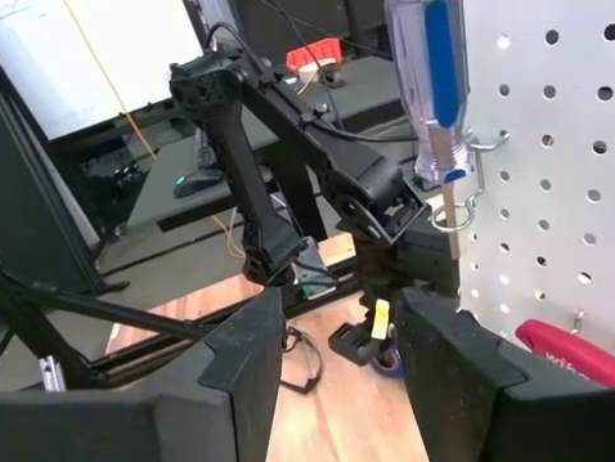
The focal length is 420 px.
shift to point the jaws at the blue screwdriver at [431, 77] ... Right by 4.2 cm / up by 5.5 cm
lens-to-blue screwdriver at [431, 77] distance ... 17.2 cm
